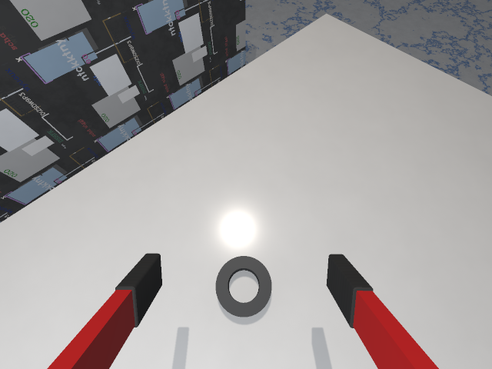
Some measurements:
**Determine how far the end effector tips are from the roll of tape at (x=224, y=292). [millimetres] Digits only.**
100

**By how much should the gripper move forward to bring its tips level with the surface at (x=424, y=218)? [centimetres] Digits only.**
13.7

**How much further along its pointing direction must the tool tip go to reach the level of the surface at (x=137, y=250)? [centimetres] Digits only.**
11.4

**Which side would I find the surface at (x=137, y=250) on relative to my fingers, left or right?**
left

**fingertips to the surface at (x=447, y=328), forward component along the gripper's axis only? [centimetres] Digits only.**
6.8

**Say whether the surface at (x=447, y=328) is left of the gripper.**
Nope

